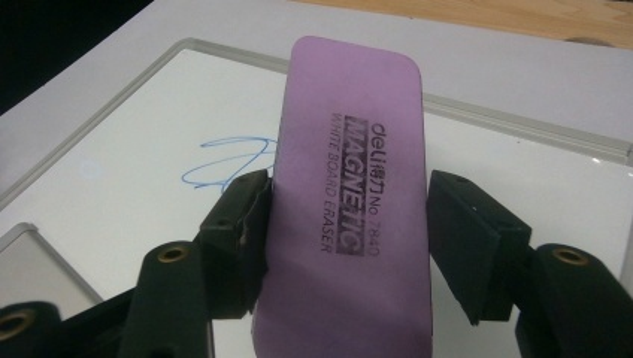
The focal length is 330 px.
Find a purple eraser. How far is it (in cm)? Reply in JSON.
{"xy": [344, 305], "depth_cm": 8.3}
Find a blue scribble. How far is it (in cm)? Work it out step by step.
Pixel: (242, 160)
Edges: (183, 183), (268, 139)
Span in the image = √((268 − 183)² + (183 − 139)²) = 96 px
Physical span ≈ 7.7 cm
Depth = focal length × physical span / span in the image = 330 × 7.7 / 96 = 26.5 cm
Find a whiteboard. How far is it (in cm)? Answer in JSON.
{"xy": [124, 193], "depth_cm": 27.0}
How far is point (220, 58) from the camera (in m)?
0.34
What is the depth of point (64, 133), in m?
0.35
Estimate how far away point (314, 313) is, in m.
0.08
